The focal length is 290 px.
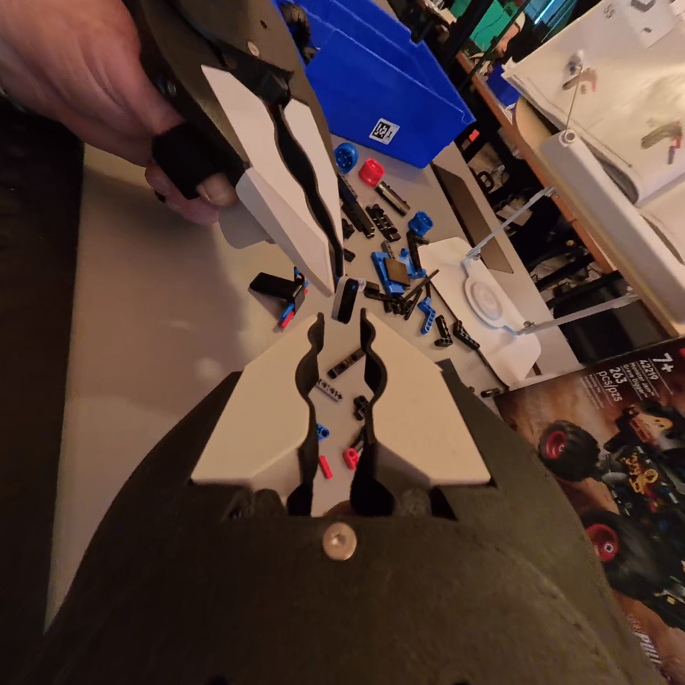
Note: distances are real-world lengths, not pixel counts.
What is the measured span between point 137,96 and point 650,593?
18.75 inches

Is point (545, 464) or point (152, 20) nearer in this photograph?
point (152, 20)

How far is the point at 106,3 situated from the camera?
120 mm

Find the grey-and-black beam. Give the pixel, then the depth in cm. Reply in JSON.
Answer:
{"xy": [346, 300], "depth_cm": 14.5}

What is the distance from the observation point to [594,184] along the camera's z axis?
0.849 ft

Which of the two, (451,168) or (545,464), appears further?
(451,168)

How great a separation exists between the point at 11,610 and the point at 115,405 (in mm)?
82

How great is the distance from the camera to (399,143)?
46.1 cm

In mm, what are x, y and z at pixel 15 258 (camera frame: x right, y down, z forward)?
(-166, -43, 146)

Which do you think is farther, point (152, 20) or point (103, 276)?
point (103, 276)

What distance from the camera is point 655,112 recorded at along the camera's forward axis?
253mm

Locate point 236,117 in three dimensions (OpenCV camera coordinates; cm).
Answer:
(-4.3, -9.2, 11.7)

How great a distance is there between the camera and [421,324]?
12.95 inches

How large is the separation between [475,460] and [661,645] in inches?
14.03

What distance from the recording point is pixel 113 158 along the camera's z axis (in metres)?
0.219

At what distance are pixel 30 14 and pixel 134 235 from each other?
0.103 meters

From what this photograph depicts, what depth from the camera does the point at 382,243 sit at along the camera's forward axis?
35.1 centimetres

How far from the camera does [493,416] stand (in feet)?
0.258
